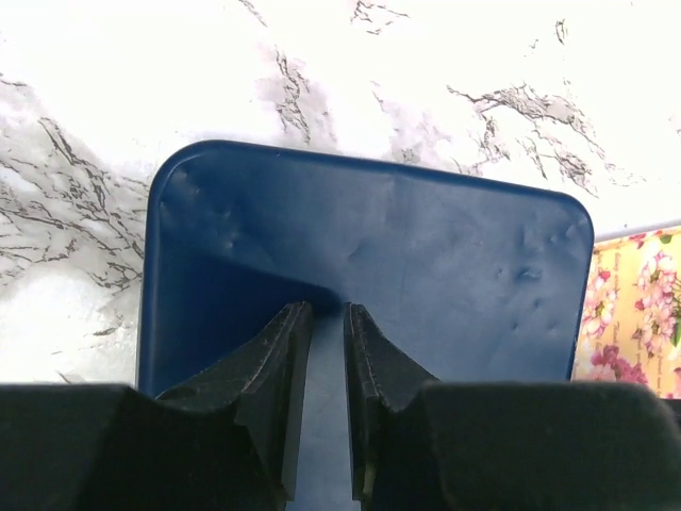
camera-to-point at (31, 327) distance (mm): 183
sensor-to-point at (504, 179) distance (mm): 242
estimated depth of the point at (66, 55) (mm): 170
camera depth of the point at (293, 54) (mm): 196
